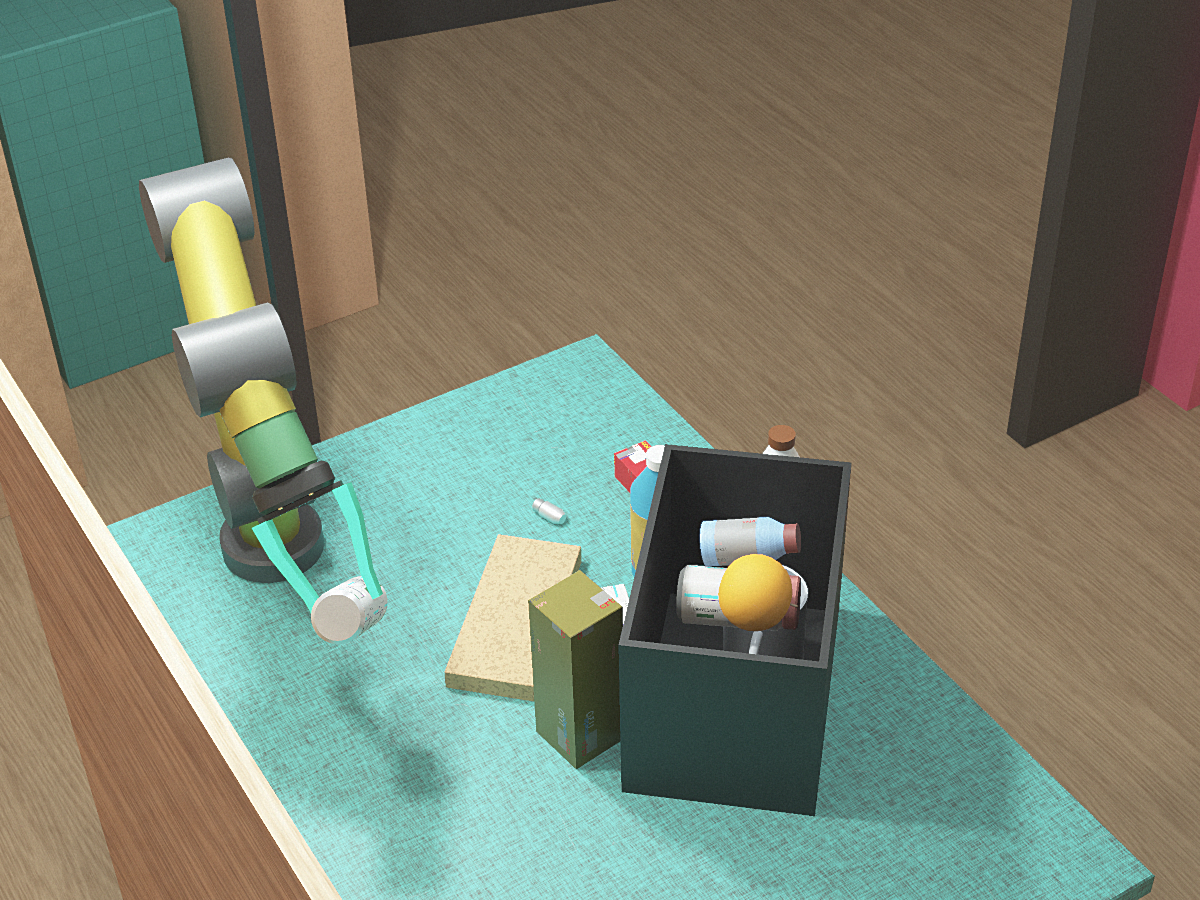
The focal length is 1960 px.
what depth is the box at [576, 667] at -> 1.96 meters
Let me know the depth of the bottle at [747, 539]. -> 2.02 meters
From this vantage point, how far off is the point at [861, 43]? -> 4.92 meters
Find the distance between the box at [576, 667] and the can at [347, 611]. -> 0.24 meters
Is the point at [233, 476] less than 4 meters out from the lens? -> Yes
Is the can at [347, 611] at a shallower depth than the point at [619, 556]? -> Yes
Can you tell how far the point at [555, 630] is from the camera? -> 1.94 meters
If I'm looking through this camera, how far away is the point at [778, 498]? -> 2.12 meters
